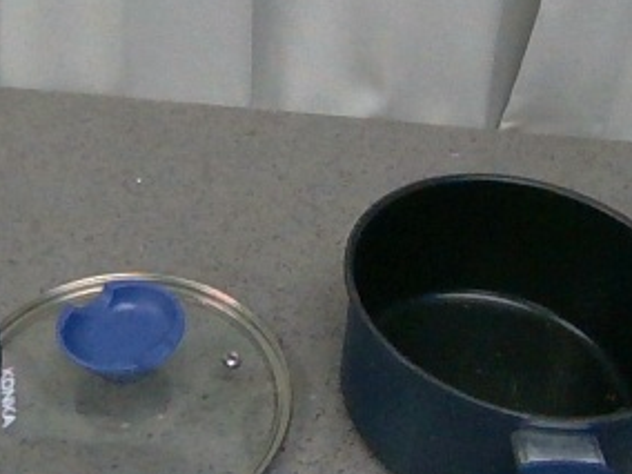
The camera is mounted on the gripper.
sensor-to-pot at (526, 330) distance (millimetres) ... 517
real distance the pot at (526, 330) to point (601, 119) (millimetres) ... 265
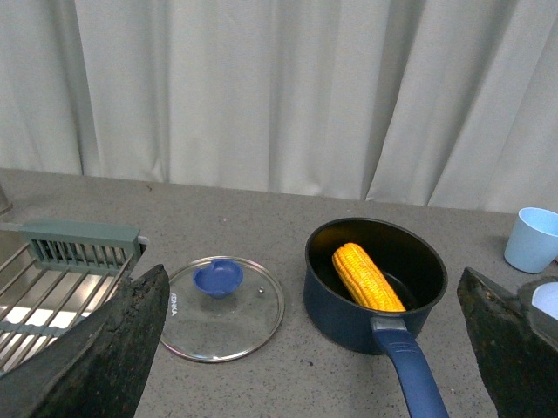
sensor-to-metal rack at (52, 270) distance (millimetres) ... 582
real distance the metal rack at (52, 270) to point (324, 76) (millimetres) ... 563
